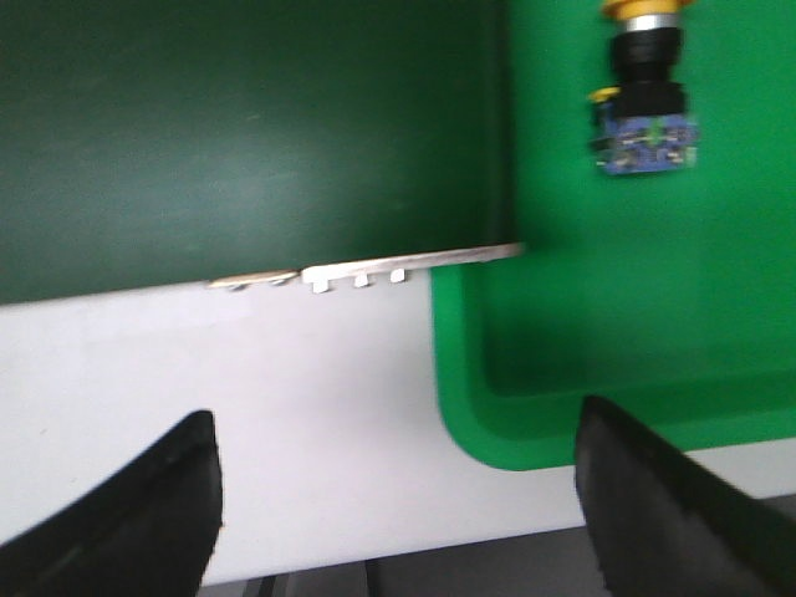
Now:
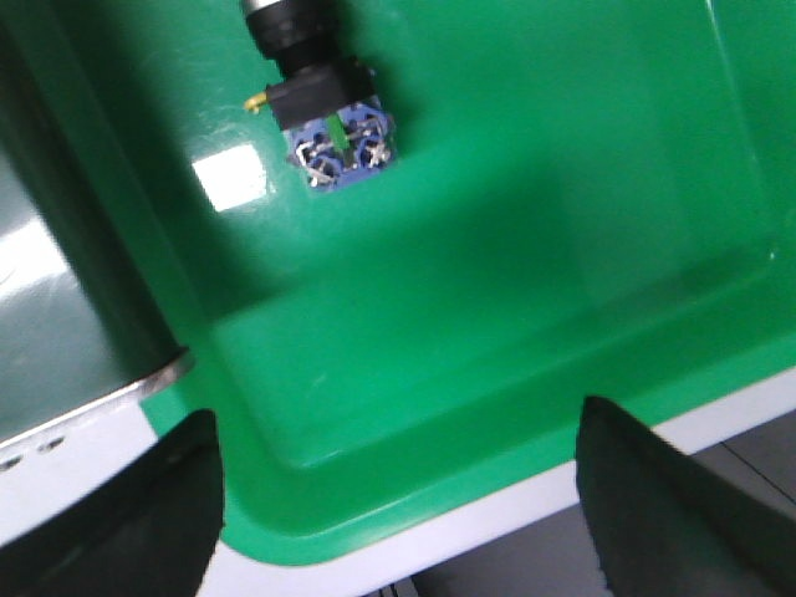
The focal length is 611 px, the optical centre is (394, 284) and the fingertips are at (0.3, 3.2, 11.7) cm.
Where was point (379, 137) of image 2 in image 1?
[683, 144]
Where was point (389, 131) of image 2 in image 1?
[693, 141]
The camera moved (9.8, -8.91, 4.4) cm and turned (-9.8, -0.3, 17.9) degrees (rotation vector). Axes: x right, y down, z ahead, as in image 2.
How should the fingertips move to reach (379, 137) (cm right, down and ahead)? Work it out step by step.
In image 1: (683, 144)
Lens distortion: small
Corrected for the turn = (683, 144) rotated by (9.8, 0.3, -17.9) degrees = (629, -62)
Parallax in x = 629 − 379 = 250 px
Pixels from centre = 629 − 394 = 235 px
Depth = (focal length × move right − pixels from centre × move ahead) / parallax = (611 × 9.8 − 235 × 4.4) / 250 = (5987.8 − 1034) / 250 = 4953.8 / 250 = 19.8 cm
Right of the camera = (x − centre x) × depth / focal length = (379 − 394) × 19.8 / 611 = -0.5 cm
Down from the camera = (y − centre y) × depth / focal length = (137 − 284) × 19.8 / 611 = -4.8 cm
Offset = (right, down, depth) − fingertips = (-0.5, -4.8, 19.8) − (0.3, 3.2, 11.7) = (-0.8, -8.0, 8.1) cm
Between the fingers? no
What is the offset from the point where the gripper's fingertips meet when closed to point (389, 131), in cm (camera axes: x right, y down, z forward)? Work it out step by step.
In image 1: (693, 141)
Lens distortion: small
Corrected for the turn = (693, 141) rotated by (9.8, 0.3, -17.9) degrees = (639, -68)
Parallax in x = 639 − 389 = 250 px
Pixels from centre = 639 − 394 = 245 px
Depth = (focal length × move right − pixels from centre × move ahead) / parallax = (611 × 9.8 − 245 × 4.4) / 250 = (5987.8 − 1078) / 250 = 4909.8 / 250 = 19.6 cm
Right of the camera = (x − centre x) × depth / focal length = (389 − 394) × 19.6 / 611 = -0.2 cm
Down from the camera = (y − centre y) × depth / focal length = (131 − 284) × 19.6 / 611 = -4.9 cm
Offset = (right, down, depth) − fingertips = (-0.2, -4.9, 19.6) − (0.3, 3.2, 11.7) = (-0.5, -8.1, 7.9) cm
Between the fingers? no
